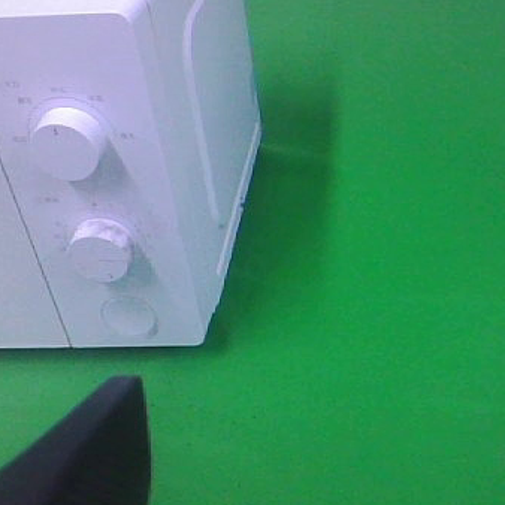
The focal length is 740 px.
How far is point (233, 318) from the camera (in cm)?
54.1
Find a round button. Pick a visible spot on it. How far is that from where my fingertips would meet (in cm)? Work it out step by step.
Where the fingertips would meet: pixel (328, 417), depth ≈ 12.0 cm
Round button: pixel (67, 139), depth ≈ 38.8 cm
Forward = object depth - fingertip depth = 38.8 - 12.0 = 26.8 cm
Right of the fingertips ≈ -13.4 cm
Down from the fingertips ≈ -7.5 cm
Distance = sqrt(forward^2 + right^2 + down^2) = sqrt(26.8^2 + (-13.4)^2 + (-7.5)^2) = 30.9 cm
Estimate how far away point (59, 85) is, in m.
0.387
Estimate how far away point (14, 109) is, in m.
0.398
